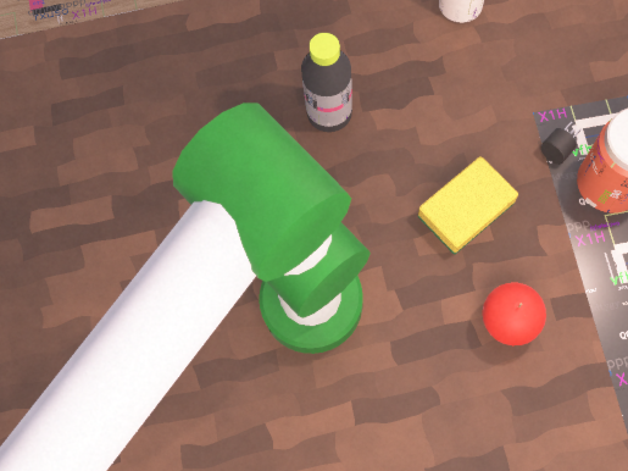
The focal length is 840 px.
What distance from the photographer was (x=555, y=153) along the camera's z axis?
91.1 centimetres

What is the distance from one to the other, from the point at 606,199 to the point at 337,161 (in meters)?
0.298

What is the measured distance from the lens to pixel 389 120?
96.1cm

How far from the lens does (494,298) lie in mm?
834

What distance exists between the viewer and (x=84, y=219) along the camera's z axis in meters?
0.940

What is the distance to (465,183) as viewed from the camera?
0.900 meters

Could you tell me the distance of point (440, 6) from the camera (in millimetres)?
995

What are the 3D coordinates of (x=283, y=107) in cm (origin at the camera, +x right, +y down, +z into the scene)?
(-3.5, -14.7, 97.3)

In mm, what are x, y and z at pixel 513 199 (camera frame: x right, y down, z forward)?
(216, -39, 895)

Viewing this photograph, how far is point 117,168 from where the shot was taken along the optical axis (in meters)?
0.958

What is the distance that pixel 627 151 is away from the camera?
31.62 inches

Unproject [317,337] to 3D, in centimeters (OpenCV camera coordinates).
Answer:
(0.4, 10.2, 84.6)

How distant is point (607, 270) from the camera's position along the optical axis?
887 mm
